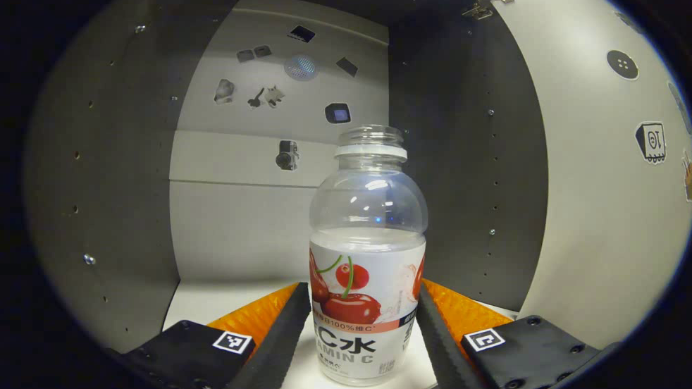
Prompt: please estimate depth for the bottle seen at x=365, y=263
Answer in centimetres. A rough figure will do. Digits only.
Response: 10

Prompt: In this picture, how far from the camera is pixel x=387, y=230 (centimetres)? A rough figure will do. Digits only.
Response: 11

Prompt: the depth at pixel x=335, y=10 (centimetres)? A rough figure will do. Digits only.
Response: 36

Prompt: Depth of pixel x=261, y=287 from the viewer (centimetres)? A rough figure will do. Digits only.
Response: 29

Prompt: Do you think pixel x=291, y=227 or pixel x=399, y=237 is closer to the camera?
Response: pixel x=399, y=237

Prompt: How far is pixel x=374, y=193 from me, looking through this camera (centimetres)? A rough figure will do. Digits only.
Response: 11

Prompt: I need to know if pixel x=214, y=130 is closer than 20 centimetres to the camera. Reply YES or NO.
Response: NO

